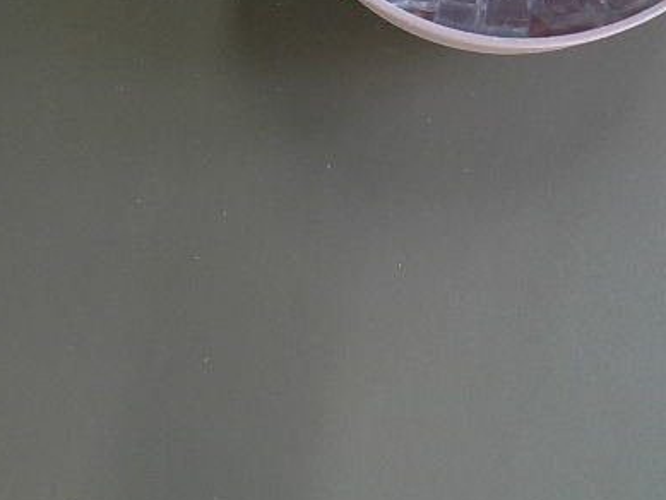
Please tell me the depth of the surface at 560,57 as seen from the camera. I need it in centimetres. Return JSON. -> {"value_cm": 37}
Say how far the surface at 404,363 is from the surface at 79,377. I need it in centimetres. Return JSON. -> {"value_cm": 15}
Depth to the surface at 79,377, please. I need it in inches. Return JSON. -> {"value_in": 15}
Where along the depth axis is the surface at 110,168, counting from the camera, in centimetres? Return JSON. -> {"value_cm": 38}
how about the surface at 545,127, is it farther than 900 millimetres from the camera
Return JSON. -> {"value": false}
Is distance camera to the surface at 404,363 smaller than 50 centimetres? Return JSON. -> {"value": true}
